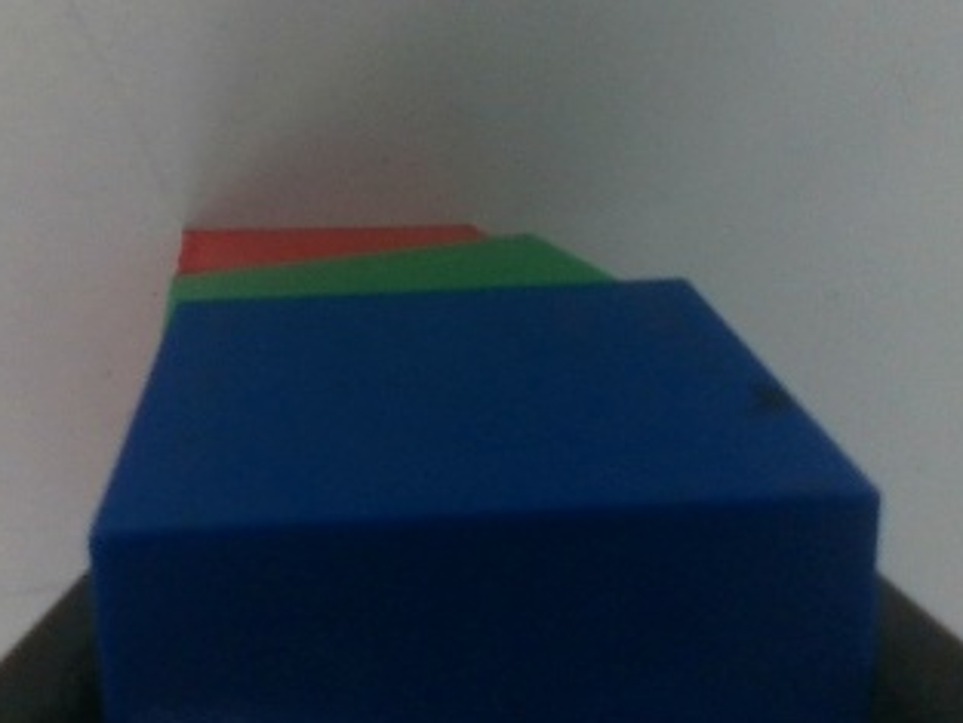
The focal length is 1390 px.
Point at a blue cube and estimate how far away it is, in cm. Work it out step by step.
Pixel: (484, 530)
Endpoints: (93, 569), (872, 569)
Size in the image = 872 - 93 = 779 px
Actual size ≈ 5.8 cm
Distance = focal length × actual size / size in the image = 1390 × 5.8 / 779 = 10.3 cm
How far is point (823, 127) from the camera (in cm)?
24.9
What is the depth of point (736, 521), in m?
0.104
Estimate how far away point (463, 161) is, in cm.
24.0
